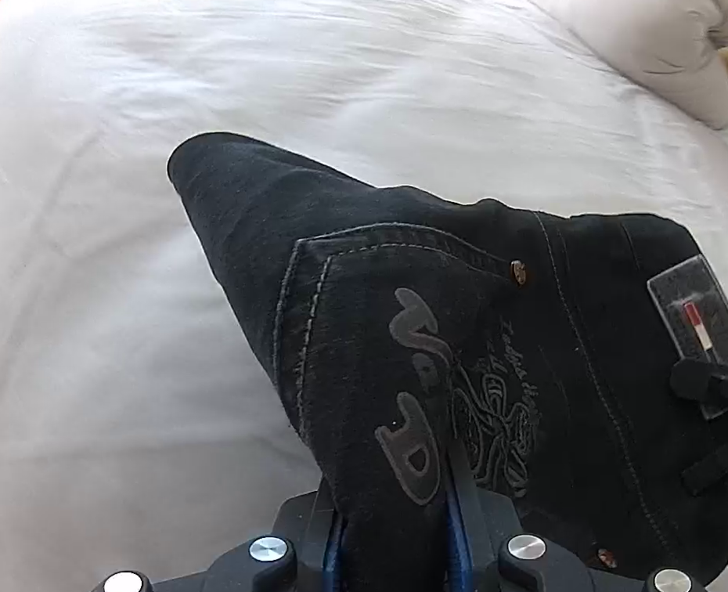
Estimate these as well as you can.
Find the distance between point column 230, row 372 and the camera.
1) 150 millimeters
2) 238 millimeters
2
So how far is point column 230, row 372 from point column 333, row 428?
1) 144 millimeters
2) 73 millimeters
1
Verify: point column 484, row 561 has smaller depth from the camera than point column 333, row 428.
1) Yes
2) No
1
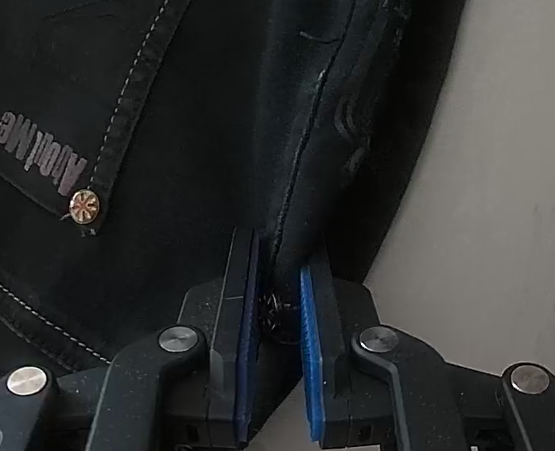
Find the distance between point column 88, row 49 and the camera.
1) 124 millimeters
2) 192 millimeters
1
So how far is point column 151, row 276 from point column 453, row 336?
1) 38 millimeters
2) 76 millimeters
2
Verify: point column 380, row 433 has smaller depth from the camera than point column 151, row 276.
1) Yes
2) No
1
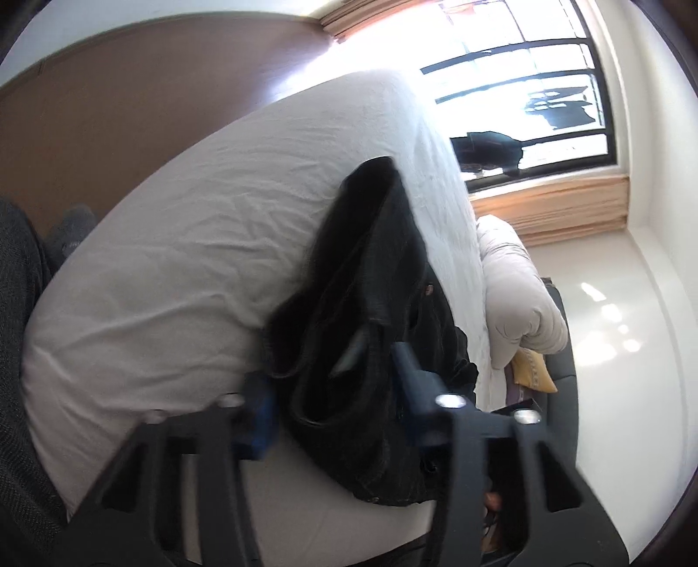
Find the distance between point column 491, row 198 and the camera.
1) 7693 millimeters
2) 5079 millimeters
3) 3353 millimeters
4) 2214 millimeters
4
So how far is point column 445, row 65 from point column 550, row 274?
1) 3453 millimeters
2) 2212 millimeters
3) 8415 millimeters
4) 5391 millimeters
2
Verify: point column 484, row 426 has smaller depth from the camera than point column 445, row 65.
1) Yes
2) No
1
